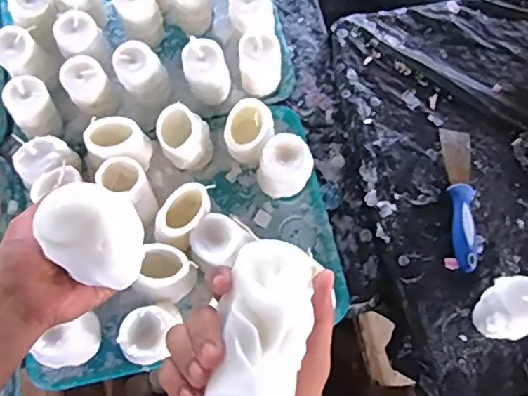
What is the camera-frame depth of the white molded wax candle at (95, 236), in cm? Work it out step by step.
Opposite edges: (33, 235), (144, 235)
Actual size across the line of sight: about 9.3 cm
Size in the image = 144 - 33 = 111 px
Focal length: about 550 px
Depth = focal length * actual size / size in the image = 550 * 9.3 / 111 = 46.1 cm
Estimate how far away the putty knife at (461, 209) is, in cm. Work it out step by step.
Opposite edges: (456, 130), (461, 271)
Actual size across the line of sight: about 19.5 cm
Size in the image = sqrt((461 - 456)^2 + (271 - 130)^2) = 141 px
Depth = focal length * actual size / size in the image = 550 * 19.5 / 141 = 76.1 cm
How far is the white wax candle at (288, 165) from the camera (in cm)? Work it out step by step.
Opposite edges: (285, 132), (285, 198)
Actual size across the line of sight: about 9.2 cm
Size in the image = 198 - 132 = 66 px
Depth = focal length * actual size / size in the image = 550 * 9.2 / 66 = 76.7 cm
